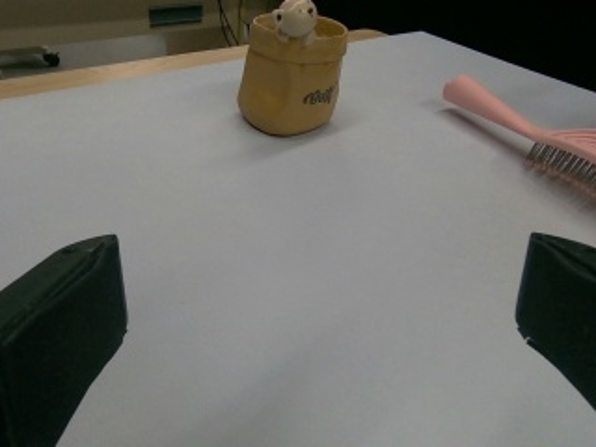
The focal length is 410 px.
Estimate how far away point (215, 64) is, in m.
0.445
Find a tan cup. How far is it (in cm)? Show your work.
Location: (287, 99)
Edges: (245, 66), (338, 82)
Apparent size = √((338 - 245)² + (82 - 66)²) = 94 px
True size ≈ 7.5 cm
Distance from the camera = focal length · true size / apparent size = 410 · 7.5 / 94 = 32.7 cm
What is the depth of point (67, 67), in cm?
190.8
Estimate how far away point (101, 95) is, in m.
0.355
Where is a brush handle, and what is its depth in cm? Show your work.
Location: (464, 92)
Edges: (447, 83), (539, 129)
Apparent size = √((539 - 447)² + (129 - 83)²) = 103 px
True size ≈ 9.6 cm
Distance from the camera = focal length · true size / apparent size = 410 · 9.6 / 103 = 38.2 cm
